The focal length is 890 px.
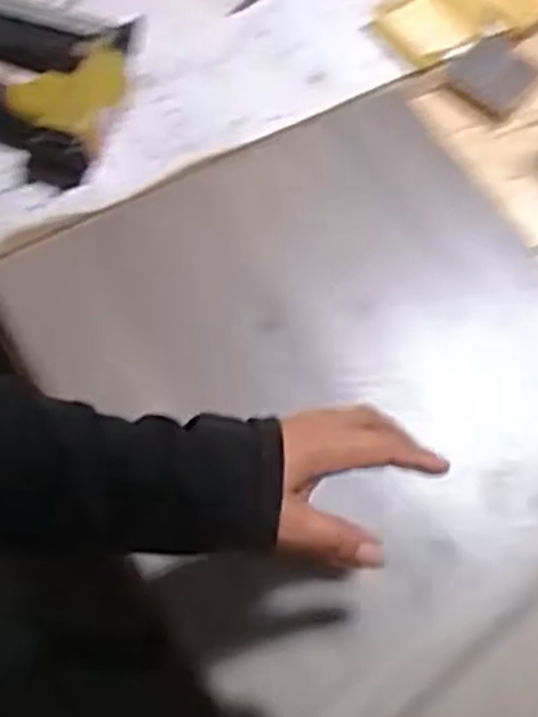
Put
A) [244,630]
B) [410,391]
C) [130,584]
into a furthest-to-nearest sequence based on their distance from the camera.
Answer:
[410,391]
[244,630]
[130,584]

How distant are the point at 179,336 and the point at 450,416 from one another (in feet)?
0.651

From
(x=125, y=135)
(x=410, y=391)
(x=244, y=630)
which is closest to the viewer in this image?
(x=244, y=630)

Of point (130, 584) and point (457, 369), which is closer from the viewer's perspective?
point (130, 584)

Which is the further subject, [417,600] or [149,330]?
[149,330]

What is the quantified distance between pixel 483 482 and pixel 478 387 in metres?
0.069

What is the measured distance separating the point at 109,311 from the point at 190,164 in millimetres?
137

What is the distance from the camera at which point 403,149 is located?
2.341 feet

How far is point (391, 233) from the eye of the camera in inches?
26.45

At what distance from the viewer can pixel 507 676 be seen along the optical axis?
1.706ft

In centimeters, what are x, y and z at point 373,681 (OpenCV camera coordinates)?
(6.3, 19.3, 52.3)

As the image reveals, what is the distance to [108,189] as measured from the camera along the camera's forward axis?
26.40 inches

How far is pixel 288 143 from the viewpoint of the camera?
2.305 ft

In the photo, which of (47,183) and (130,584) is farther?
(47,183)

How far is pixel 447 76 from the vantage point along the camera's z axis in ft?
2.433

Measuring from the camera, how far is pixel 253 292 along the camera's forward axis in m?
0.643

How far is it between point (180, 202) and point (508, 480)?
12.23 inches

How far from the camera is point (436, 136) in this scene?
2.380 feet

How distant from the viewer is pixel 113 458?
0.428m

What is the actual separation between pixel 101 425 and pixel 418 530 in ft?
0.795

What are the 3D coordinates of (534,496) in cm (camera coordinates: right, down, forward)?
(17.4, 9.1, 57.8)

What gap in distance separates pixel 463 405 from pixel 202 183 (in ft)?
0.838

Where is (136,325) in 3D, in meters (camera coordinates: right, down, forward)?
(-0.094, -0.023, 0.635)
